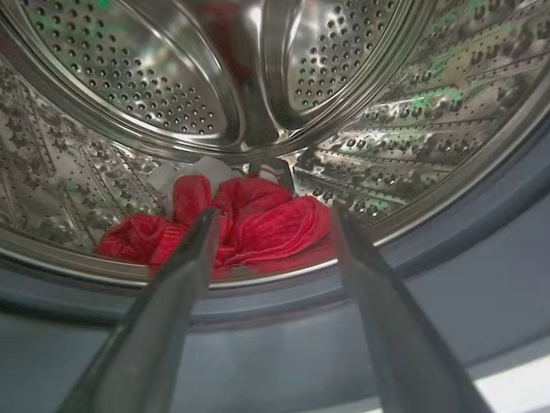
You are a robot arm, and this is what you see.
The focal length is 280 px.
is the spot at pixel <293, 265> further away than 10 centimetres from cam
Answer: yes
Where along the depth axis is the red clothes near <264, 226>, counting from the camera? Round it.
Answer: 28 centimetres
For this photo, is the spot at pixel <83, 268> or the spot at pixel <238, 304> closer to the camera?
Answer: the spot at pixel <83, 268>
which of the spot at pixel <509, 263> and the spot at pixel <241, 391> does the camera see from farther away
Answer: the spot at pixel <241, 391>
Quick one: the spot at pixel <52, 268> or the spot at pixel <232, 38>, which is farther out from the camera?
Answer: the spot at pixel <232, 38>
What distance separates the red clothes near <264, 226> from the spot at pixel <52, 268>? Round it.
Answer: 17 centimetres
